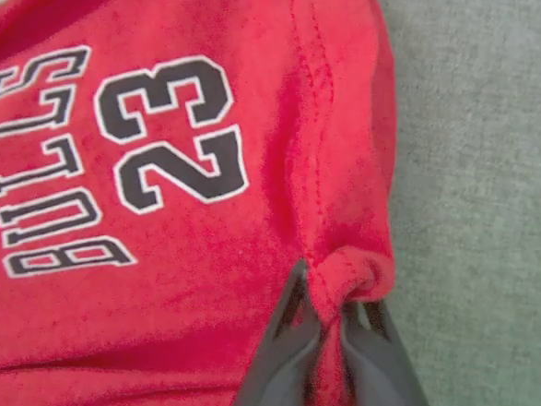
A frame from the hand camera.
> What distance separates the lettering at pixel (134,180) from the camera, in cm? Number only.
13.0
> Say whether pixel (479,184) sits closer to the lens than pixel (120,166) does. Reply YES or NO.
YES
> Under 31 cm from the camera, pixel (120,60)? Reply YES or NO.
YES
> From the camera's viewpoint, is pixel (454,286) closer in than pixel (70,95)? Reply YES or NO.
YES
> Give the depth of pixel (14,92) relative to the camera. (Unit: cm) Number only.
14.9
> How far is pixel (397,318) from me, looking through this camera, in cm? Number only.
10.5
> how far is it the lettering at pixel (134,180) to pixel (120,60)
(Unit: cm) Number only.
3.8
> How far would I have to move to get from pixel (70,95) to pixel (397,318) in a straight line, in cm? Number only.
11.3
